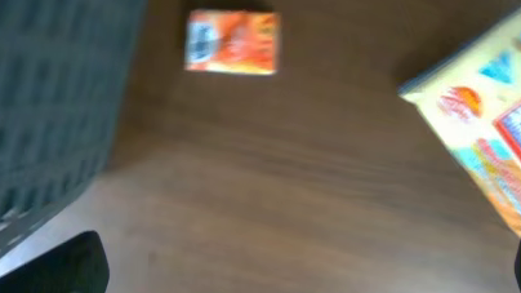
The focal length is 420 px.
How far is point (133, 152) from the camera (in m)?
0.387
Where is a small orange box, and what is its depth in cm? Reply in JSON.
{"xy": [231, 36], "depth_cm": 36.0}
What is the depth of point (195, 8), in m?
0.386
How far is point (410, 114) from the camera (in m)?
0.393
